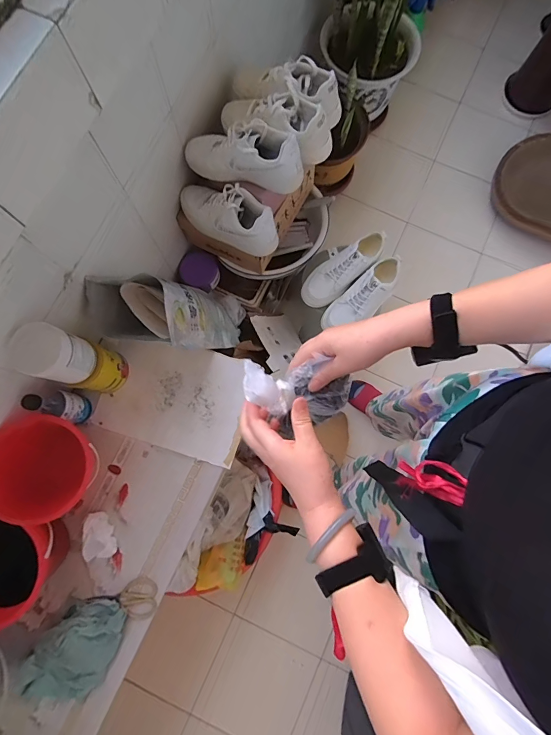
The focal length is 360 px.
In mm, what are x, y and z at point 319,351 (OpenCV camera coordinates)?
(53, -19, 441)

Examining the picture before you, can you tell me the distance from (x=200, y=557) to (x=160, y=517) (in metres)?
0.239

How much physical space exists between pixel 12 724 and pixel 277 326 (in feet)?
3.604

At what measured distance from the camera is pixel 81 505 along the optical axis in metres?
0.788

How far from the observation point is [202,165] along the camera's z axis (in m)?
0.833

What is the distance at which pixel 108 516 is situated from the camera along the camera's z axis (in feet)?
2.556

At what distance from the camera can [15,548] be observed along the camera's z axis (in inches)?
33.99

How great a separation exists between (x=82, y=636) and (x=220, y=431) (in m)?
0.473

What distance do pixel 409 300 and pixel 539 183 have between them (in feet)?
2.227

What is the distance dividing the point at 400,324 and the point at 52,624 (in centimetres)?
88.0

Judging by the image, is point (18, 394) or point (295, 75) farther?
point (295, 75)

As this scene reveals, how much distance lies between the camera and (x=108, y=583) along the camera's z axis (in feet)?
2.467

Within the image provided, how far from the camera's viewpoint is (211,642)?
1079mm

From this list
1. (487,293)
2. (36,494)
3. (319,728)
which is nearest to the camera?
(487,293)

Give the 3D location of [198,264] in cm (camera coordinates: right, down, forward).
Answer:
(-23.4, -31.2, 109.3)

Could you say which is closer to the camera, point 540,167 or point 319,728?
point 319,728

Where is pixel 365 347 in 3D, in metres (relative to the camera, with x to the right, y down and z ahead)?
(0.102, -0.022, 0.415)

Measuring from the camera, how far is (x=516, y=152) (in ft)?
4.732

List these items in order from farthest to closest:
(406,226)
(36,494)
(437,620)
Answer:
(406,226), (36,494), (437,620)

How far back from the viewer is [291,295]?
4.450ft

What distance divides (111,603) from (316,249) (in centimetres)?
102.6

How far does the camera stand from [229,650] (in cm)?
108.4

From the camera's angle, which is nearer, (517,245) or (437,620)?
(437,620)
